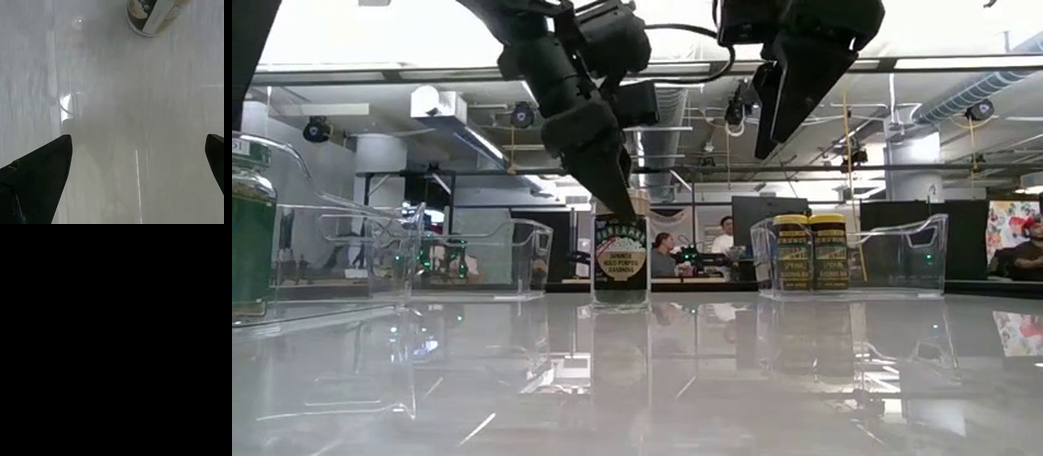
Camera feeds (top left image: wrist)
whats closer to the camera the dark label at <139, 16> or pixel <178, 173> The dark label at <139, 16>
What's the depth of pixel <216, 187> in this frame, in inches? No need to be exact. 10 in
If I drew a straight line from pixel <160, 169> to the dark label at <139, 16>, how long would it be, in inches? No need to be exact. 7 in
